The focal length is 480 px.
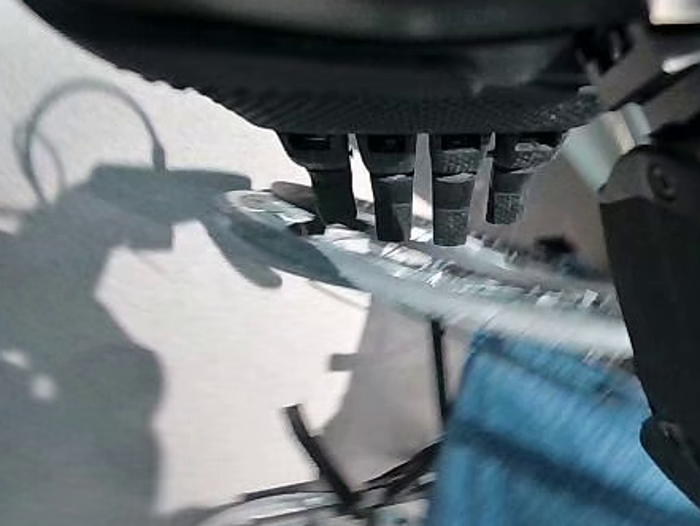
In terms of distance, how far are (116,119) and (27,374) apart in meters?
0.31

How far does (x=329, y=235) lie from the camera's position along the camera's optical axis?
0.20 meters

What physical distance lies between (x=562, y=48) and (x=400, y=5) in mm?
21

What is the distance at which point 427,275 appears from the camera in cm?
20.6

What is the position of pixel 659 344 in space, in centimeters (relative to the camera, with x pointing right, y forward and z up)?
(6.0, 8.5, -1.6)

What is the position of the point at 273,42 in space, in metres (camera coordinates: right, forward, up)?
(-0.009, 0.062, 0.026)

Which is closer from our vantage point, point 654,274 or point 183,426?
point 654,274

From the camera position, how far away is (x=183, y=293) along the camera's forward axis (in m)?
0.67

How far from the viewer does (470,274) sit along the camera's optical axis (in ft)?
0.68

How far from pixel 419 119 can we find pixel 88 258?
62.1cm

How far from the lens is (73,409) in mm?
655

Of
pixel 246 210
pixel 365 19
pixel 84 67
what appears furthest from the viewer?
pixel 84 67

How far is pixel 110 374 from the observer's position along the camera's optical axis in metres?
0.66

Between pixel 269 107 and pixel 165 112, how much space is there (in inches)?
23.02

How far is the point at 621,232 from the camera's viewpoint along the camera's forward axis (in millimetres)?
78

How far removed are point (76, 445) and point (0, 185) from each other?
12.84 inches

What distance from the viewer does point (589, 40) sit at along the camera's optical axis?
56 millimetres

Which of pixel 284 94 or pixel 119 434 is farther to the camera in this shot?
pixel 119 434

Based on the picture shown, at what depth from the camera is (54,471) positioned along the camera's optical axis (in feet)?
2.18

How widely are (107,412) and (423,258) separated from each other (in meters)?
0.61

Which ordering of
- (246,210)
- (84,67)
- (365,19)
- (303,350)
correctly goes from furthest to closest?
(303,350) → (84,67) → (246,210) → (365,19)

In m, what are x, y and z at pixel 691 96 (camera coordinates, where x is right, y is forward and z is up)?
(0.041, 0.054, 0.021)

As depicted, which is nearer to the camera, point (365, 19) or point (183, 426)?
point (365, 19)
